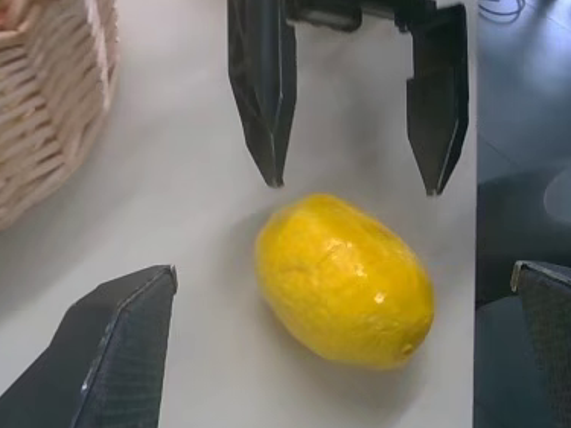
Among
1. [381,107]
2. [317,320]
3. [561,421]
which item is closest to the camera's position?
[561,421]

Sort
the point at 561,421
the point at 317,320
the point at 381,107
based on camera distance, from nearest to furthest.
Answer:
the point at 561,421 → the point at 317,320 → the point at 381,107

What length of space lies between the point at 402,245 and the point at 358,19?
9.3 centimetres

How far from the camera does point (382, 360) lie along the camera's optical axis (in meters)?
0.211

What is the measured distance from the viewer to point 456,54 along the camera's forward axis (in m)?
0.236

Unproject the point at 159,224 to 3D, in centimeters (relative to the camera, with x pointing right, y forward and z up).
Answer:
(-5.4, 25.8, -0.5)

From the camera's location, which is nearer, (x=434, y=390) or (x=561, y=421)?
(x=561, y=421)

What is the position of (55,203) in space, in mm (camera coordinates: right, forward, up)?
(-99, 257, 5)

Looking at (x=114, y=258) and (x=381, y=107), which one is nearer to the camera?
(x=114, y=258)

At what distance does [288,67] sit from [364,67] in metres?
0.119

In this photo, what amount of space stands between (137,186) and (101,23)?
7.1 cm

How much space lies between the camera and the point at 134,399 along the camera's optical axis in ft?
0.248

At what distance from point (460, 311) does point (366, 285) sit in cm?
6.4

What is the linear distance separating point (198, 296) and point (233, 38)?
0.330 feet

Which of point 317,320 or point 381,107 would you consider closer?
point 317,320

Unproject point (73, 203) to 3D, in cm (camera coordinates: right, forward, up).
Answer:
(-9.1, 25.8, 0.5)

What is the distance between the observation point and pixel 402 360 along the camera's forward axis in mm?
213

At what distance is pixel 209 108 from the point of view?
29.3 cm

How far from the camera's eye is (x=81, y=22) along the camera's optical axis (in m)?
0.205

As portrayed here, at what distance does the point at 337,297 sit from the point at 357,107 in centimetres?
12.7

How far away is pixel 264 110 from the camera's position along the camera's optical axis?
206mm

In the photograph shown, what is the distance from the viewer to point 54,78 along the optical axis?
0.205 metres

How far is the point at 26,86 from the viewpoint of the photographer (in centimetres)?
19.6
